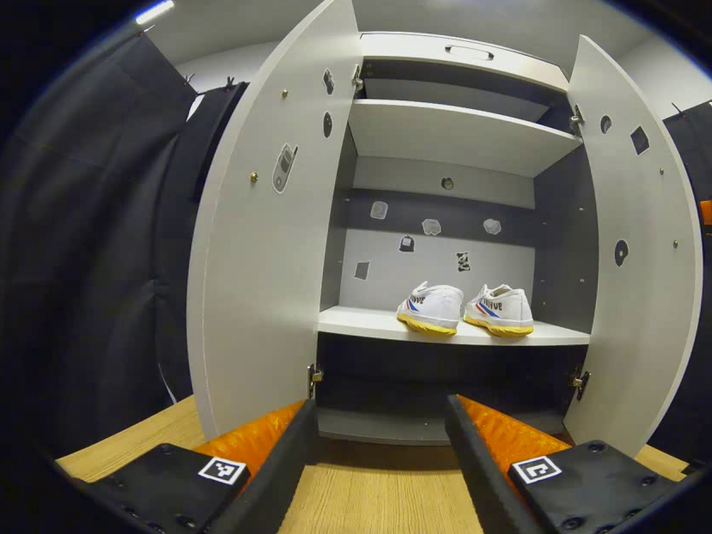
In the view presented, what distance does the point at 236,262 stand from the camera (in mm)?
183

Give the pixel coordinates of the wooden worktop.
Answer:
(365,513)

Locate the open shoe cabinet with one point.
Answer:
(459, 221)

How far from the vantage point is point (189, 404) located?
514mm

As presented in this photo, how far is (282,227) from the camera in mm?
259

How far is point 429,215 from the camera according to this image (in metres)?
0.690

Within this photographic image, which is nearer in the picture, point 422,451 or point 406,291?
point 422,451

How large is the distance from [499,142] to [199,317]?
67.3 cm

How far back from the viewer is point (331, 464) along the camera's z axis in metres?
0.400

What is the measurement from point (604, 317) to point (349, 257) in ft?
1.967

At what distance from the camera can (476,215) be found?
0.674 meters

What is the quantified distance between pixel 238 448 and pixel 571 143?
71.9 cm

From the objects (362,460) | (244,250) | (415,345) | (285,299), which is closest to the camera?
(244,250)

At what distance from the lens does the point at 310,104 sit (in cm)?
26.5

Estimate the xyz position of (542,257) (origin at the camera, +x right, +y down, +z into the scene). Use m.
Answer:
(0.466, -0.031, 0.577)

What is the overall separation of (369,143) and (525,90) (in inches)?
18.59

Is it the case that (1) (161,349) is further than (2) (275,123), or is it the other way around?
(1) (161,349)

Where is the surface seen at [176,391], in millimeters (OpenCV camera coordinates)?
(-698, 520, 776)

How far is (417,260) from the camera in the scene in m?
0.686
